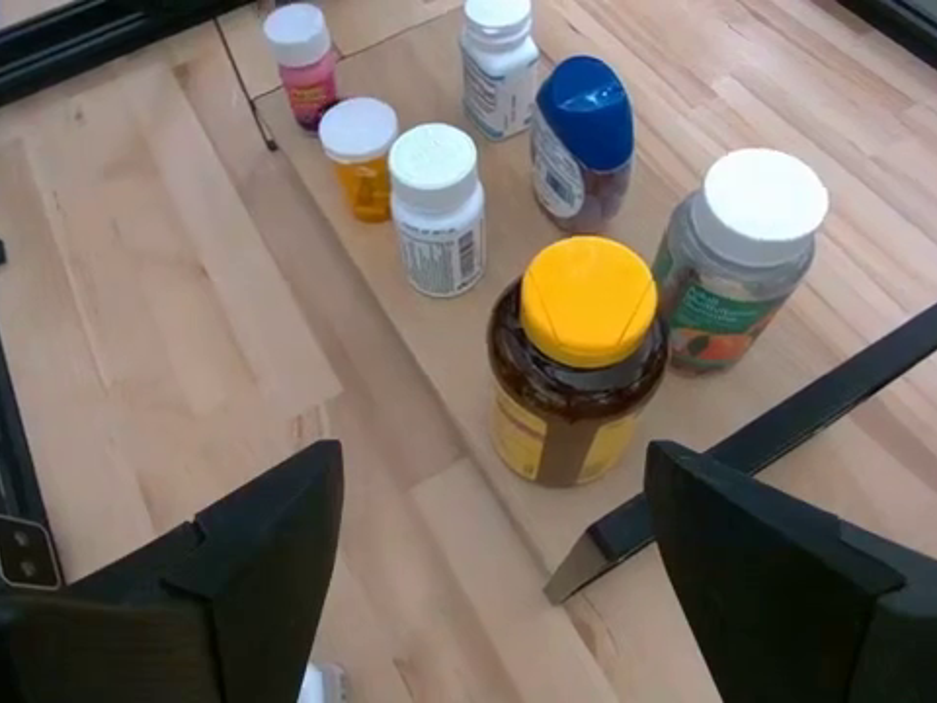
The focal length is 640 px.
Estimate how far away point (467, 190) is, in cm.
31.3
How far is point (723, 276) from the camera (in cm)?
27.1
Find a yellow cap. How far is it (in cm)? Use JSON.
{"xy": [588, 284], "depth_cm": 22.3}
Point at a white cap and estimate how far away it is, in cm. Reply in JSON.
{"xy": [762, 207], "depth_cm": 25.6}
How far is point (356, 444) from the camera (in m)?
0.39
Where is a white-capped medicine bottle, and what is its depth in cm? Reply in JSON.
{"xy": [436, 186], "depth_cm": 30.3}
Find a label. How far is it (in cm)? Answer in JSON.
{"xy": [444, 252], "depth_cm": 34.4}
